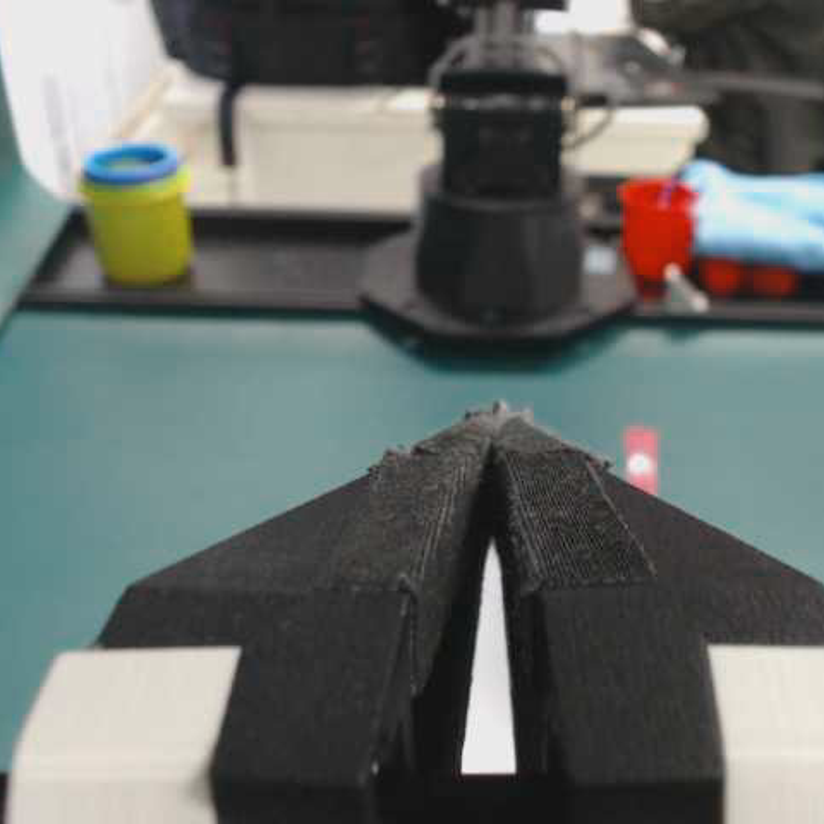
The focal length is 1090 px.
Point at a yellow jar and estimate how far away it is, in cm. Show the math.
Pixel: (138, 210)
Edge pixels: (133, 145), (140, 287)
Apparent size = √((140 - 133)² + (287 - 145)²) = 142 px
Physical size ≈ 11.4 cm
Depth = focal length × physical size / apparent size = 1090 × 11.4 / 142 = 87.5 cm
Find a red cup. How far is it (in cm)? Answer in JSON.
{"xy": [654, 225], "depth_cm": 84.5}
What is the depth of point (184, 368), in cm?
75.0
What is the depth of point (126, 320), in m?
0.81
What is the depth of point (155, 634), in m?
0.06
